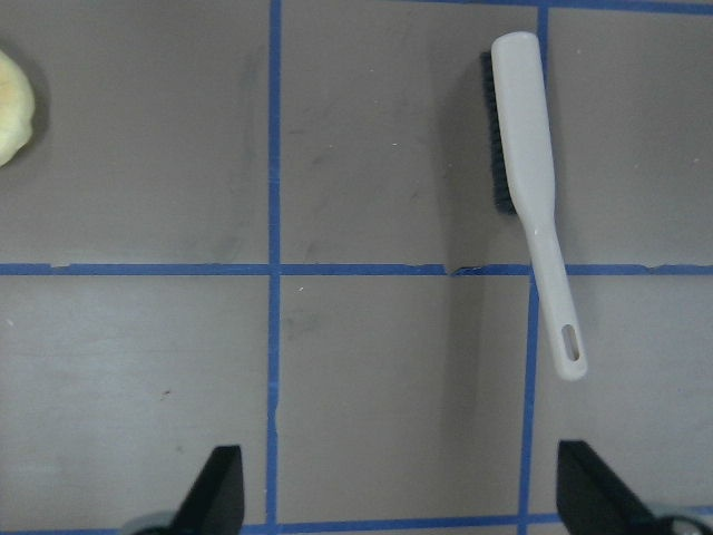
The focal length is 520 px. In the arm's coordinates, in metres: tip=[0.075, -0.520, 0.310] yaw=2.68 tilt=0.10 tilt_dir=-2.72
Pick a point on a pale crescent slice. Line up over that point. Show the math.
Pale crescent slice: at (16, 91)
Going straight down, the gripper lands at: (351, 328)
Error right in the image ≈ -0.265 m
Error up in the image ≈ 0.199 m
Image right, in the arm's axes = (cos(yaw), sin(yaw)) = (cos(2.68), sin(2.68)) = (-0.895, 0.445)
Image up, in the arm's axes = (-sin(yaw), cos(yaw)) = (-0.445, -0.895)
Move = error right × image right + error up × image up = -0.265 × (-0.895, 0.445) + 0.199 × (-0.445, -0.895) = (0.149, -0.296) m
Target = tip + move = (0.075, -0.520) + (0.149, -0.296) = (0.224, -0.816) m
Distance to move = √(0.149² + (-0.296)²) = 0.331 m
Lined up to begin with (within 0.02 m)? 0.331 ≥ 0.02, so no
